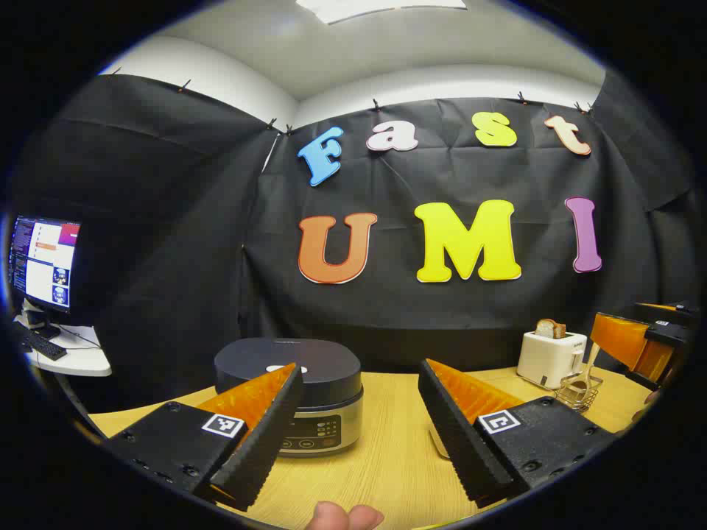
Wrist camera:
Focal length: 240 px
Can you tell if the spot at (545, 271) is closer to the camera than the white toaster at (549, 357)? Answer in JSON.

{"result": false}

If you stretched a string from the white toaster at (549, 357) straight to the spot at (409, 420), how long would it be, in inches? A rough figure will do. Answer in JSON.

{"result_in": 15}

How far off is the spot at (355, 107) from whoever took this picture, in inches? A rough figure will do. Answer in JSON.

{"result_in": 54}

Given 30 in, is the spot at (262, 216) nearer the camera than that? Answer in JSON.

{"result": false}

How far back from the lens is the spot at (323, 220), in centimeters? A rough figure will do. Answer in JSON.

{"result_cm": 87}

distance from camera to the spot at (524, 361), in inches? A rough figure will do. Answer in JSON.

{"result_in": 18}

